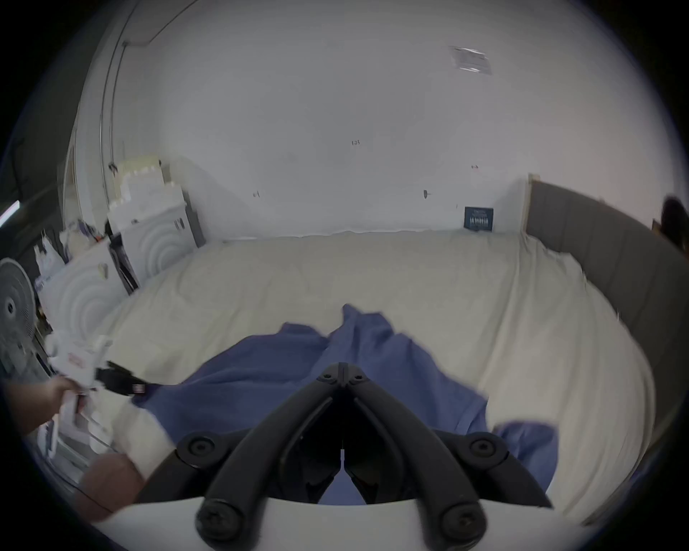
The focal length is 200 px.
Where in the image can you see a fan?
(14,308)

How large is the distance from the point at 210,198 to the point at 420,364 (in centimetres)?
157.9

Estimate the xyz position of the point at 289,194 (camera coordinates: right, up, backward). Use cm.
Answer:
(-31.9, 46.6, -108.9)

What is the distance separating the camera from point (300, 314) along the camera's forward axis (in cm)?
47.1

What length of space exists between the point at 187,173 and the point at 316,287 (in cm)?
149.3

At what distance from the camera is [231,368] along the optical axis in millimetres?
323

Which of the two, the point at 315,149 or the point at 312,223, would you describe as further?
the point at 312,223

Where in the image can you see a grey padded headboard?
[597,254]

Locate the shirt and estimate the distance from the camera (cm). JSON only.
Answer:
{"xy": [261, 373], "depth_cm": 31.6}

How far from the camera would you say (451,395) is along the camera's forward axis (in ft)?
0.807

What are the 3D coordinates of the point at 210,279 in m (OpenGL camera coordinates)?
(-0.528, -0.016, -0.689)

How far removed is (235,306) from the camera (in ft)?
1.710

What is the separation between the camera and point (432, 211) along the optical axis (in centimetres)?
97.5

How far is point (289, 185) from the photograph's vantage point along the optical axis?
1063 millimetres

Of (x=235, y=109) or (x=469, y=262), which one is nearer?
(x=469, y=262)

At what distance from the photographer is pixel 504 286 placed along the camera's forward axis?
45.4cm

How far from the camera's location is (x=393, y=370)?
0.305 meters

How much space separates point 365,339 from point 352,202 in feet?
2.805

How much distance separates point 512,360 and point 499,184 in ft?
3.227

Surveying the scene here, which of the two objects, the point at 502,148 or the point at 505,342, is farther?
the point at 502,148
